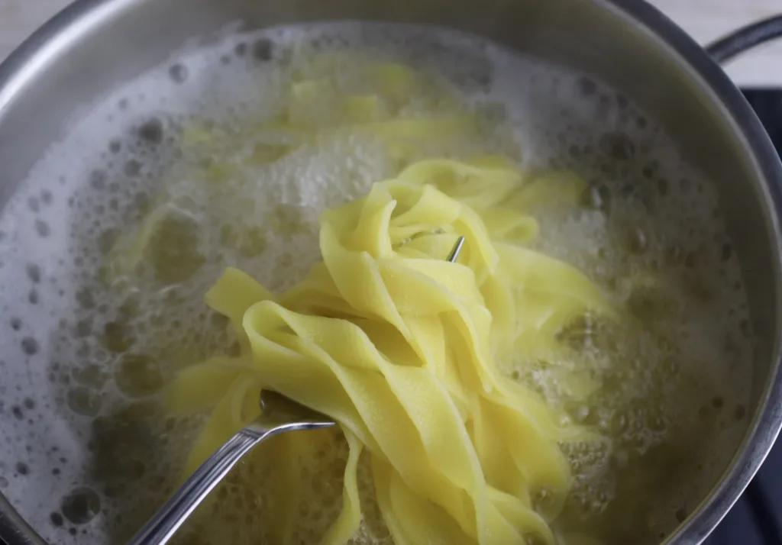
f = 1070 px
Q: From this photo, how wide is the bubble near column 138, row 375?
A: Roughly 0.6 inches.
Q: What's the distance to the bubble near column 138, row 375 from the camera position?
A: Approximately 12.1 inches.
